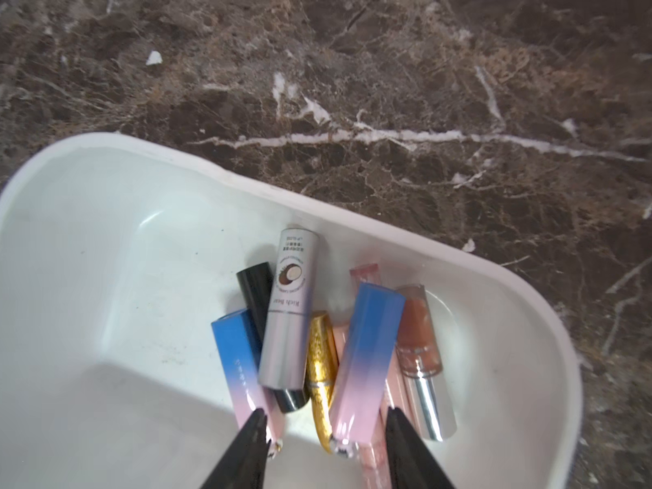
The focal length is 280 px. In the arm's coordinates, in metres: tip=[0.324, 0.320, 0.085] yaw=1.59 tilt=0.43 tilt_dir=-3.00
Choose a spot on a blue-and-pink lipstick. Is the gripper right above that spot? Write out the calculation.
Blue-and-pink lipstick: at (364, 355)
Spot straight below the gripper: (333, 336)
Error right in the image ≈ 0.016 m
Error up in the image ≈ -0.001 m
Image right, in the arm's axes = (cos(yaw), sin(yaw)) = (cos(1.59), sin(1.59)) = (-0.019, 1.000)
Image up, in the arm's axes = (-sin(yaw), cos(yaw)) = (-1.000, -0.019)
Move = error right * image right + error up * image up = 0.016 * (-0.019, 1.000) + (-0.001) * (-1.000, -0.019) = (0.001, 0.016) m
Target = tip + move = (0.324, 0.320) + (0.001, 0.016) = (0.325, 0.336) m
Length of the move = sqrt(0.001^2 + 0.016^2) = 0.016 m
Lined up (within 0.02 m)? 0.016 < 0.02, so yes
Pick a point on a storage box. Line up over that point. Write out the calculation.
Storage box: at (106, 141)
Spot straight below the gripper: (333, 336)
Error right in the image ≈ -0.092 m
Error up in the image ≈ 0.088 m
Image right, in the arm's axes = (cos(yaw), sin(yaw)) = (cos(1.59), sin(1.59)) = (-0.019, 1.000)
Image up, in the arm's axes = (-sin(yaw), cos(yaw)) = (-1.000, -0.019)
Move = error right * image right + error up * image up = -0.092 * (-0.019, 1.000) + 0.088 * (-1.000, -0.019) = (-0.086, -0.094) m
Target = tip + move = (0.324, 0.320) + (-0.086, -0.094) = (0.238, 0.226) m
Length of the move = sqrt((-0.086)^2 + (-0.094)^2) = 0.127 m
Lined up already (within 0.02 m)? 0.127 >= 0.02, so no
